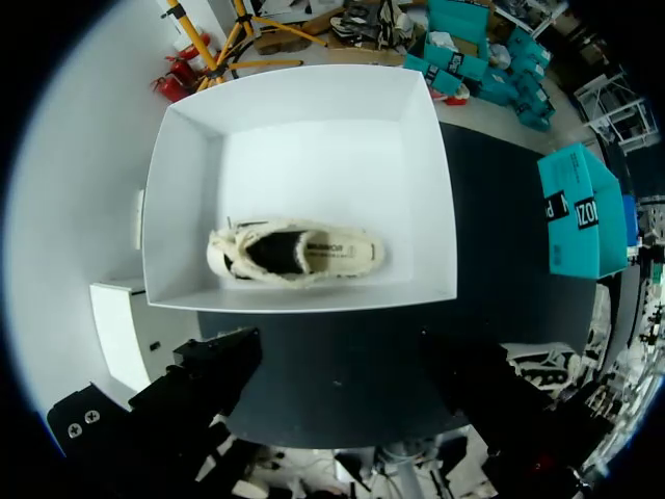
Q: From where the camera sits, does the spot at pixel x=404, y=79 lie nearer than the spot at pixel x=453, y=418? Reply YES or NO.
A: YES
Q: Where along the depth axis is the spot at pixel x=293, y=216, counting from the camera? (Unit: cm)
A: 34.0 centimeters
Q: What's the distance from my viewpoint to the spot at pixel x=344, y=100? (Unit: cm)
A: 27.9 centimeters
